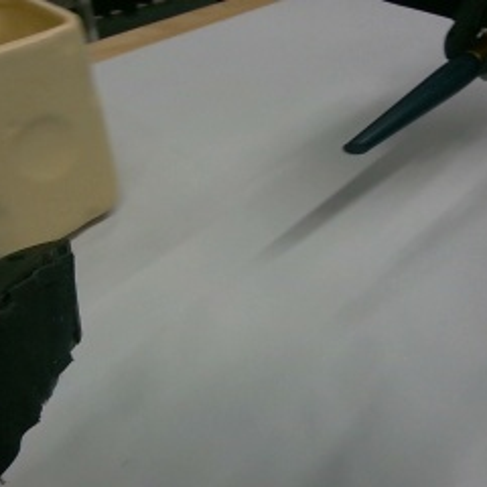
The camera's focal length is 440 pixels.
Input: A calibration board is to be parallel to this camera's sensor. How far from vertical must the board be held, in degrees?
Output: 45°.
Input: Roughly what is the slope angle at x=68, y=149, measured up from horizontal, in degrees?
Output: 89°.
